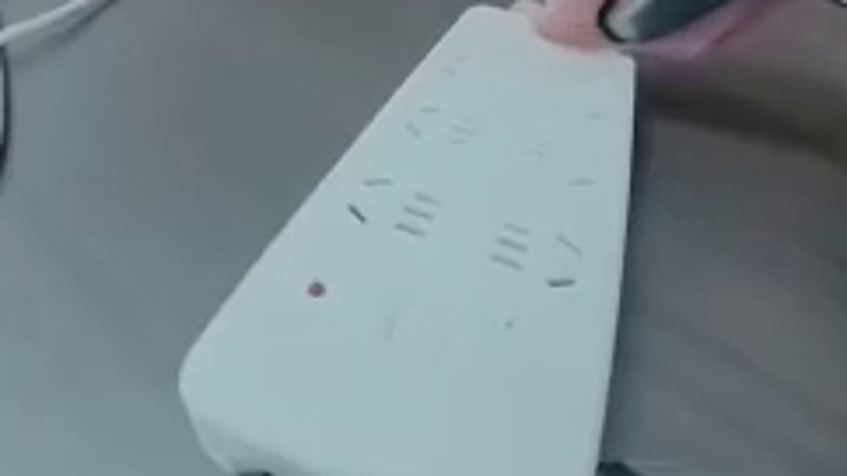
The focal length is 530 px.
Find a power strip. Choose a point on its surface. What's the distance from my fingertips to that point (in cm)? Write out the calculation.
Where the fingertips would meet: at (466, 462), depth: about 11.0 cm
Power strip: at (449, 218), depth: about 13.9 cm
Forward = object depth - fingertip depth = 13.9 - 11.0 = 2.9 cm
Right of the fingertips: about -0.3 cm
Down from the fingertips: about -5.4 cm
Distance = sqrt(forward^2 + right^2 + down^2) = sqrt(2.9^2 + (-0.3)^2 + (-5.4)^2) = 6.1 cm
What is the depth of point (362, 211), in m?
0.14
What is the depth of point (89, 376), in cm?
12.2
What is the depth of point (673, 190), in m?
0.21
